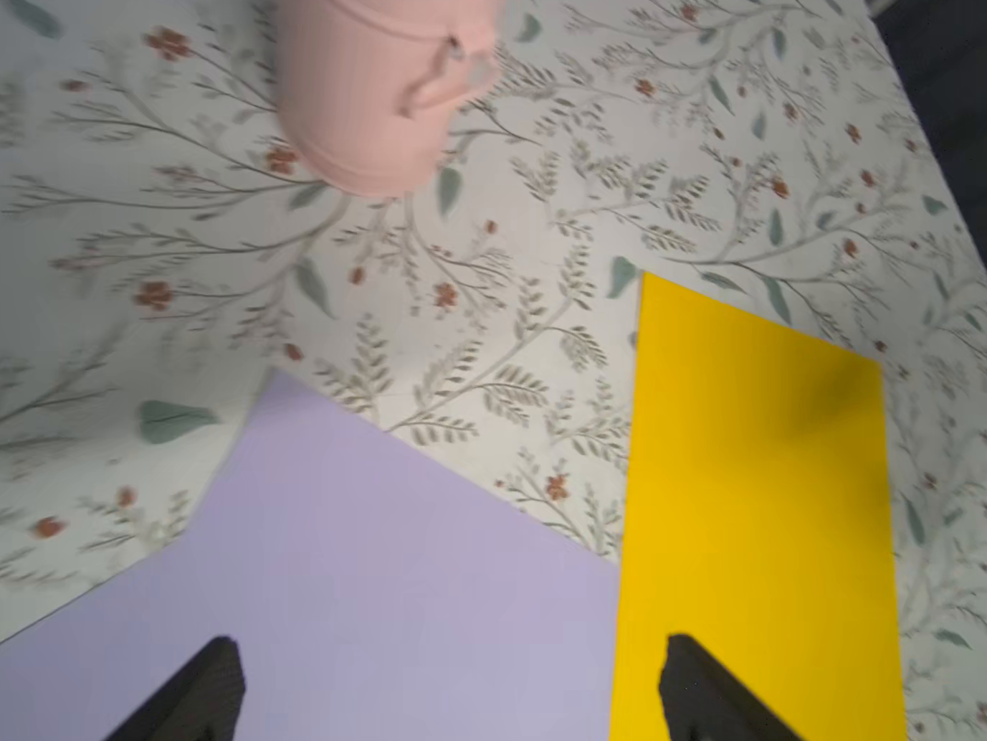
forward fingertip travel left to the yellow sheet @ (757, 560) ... 147 mm
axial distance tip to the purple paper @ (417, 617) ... 91 mm
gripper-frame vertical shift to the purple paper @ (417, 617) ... Down: 103 mm
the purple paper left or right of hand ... Left
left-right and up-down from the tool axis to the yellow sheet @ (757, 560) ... Right: 184 mm; down: 128 mm
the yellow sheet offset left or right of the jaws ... Right: 184 mm
